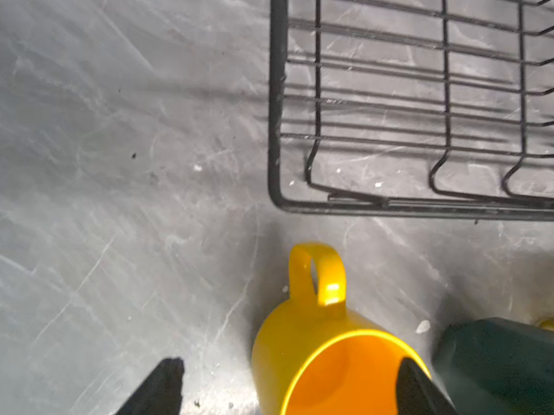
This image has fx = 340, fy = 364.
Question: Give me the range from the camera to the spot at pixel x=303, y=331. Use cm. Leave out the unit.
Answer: 18.2

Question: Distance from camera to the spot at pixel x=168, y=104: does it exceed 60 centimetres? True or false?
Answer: False

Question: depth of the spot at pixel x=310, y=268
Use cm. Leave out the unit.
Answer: 20.1

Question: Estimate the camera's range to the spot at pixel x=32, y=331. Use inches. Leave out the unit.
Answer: 8.7

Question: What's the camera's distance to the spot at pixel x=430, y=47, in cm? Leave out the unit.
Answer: 27.8

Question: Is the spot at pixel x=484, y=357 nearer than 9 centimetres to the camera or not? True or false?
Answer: False

